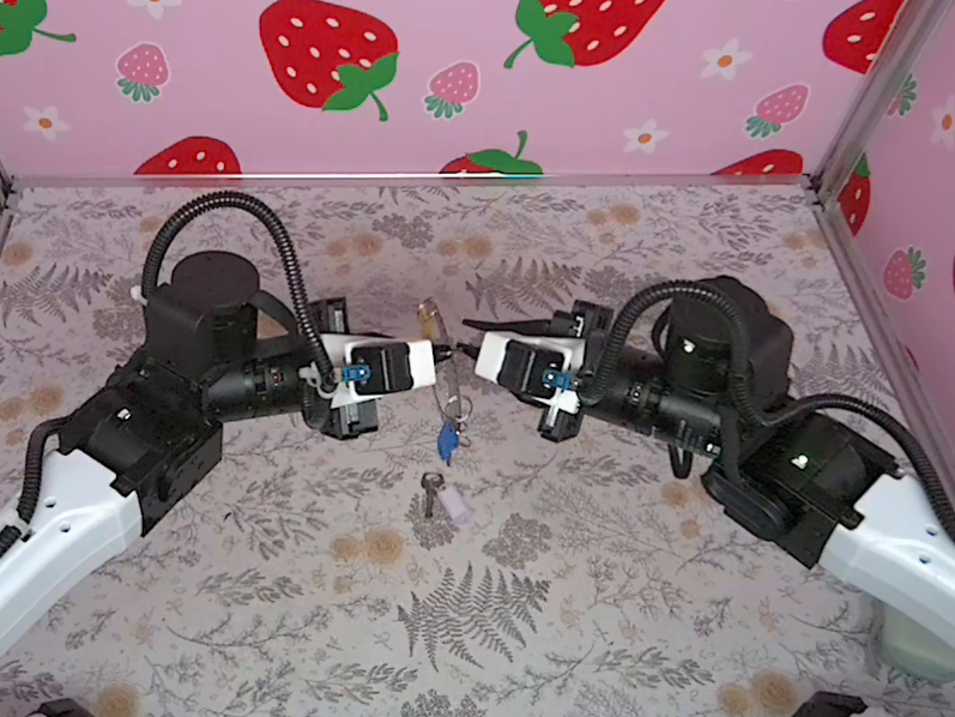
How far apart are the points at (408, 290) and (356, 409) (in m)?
0.512
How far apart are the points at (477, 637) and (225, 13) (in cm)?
76.3
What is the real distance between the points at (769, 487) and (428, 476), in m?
0.473
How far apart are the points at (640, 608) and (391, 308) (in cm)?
44.4
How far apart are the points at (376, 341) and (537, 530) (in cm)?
44.8
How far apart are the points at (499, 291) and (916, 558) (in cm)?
66.8
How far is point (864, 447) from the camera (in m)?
0.535
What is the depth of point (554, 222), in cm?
120.0
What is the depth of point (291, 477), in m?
0.961
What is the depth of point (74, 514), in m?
0.500
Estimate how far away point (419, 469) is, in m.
0.962
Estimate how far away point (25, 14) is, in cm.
107.0
